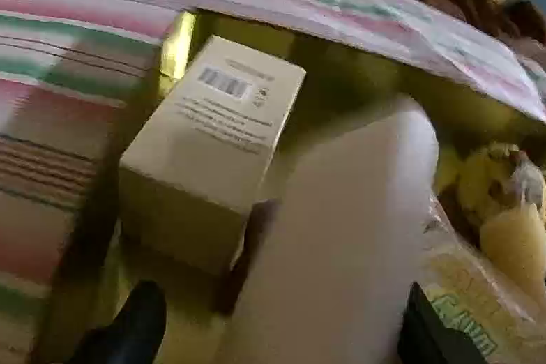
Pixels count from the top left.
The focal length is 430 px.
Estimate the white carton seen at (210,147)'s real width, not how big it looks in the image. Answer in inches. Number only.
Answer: 2.0
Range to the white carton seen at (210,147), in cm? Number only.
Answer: 15.6
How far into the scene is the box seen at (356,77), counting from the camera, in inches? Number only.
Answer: 9.6
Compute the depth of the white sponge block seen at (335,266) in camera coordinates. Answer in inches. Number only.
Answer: 3.9
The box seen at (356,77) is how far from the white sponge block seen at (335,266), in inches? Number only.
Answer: 6.5
